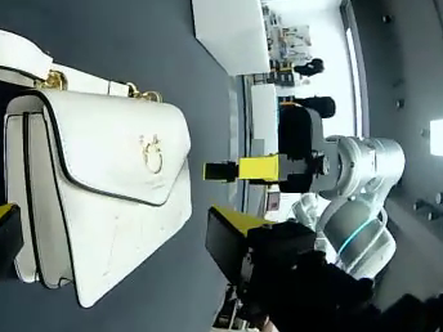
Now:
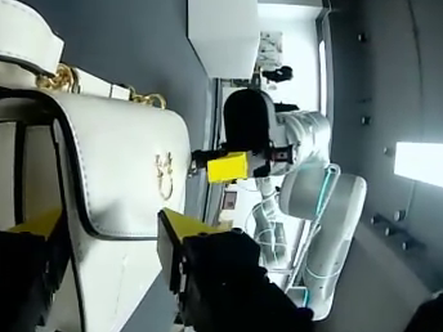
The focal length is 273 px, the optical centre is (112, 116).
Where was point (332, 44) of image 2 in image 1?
[359, 30]
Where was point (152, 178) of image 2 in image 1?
[138, 154]
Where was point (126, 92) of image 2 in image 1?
[125, 88]
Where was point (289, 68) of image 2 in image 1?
[319, 61]
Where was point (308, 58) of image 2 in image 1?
[337, 48]
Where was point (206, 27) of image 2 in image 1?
[214, 27]
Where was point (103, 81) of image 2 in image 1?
[104, 80]
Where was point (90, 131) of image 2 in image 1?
[72, 108]
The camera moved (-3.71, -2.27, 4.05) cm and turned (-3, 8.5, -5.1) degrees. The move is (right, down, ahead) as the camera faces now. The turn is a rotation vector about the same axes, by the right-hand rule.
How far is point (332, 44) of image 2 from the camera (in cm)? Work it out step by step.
Match in image 1: (359, 30)
Lens distortion: too large to triangulate
Depth by eye ≈ 416.8 cm
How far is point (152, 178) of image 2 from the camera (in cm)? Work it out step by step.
Match in image 1: (138, 154)
Lens distortion: small
Without the rotation = (138, 154) rotated by (3, -8.5, 5.1) degrees = (95, 140)
Shift in x = 95 - 152 = -57 px
Pixels from centre = 95 - 112 = -17 px
Depth = (focal length * move right - pixels from centre * move ahead) / shift = (273 * (-3.71) - (-17) * 4.05) / (-57) = (-1012.83 - (-68.85)) / (-57) = -943.98 / (-57) = 16.6 cm
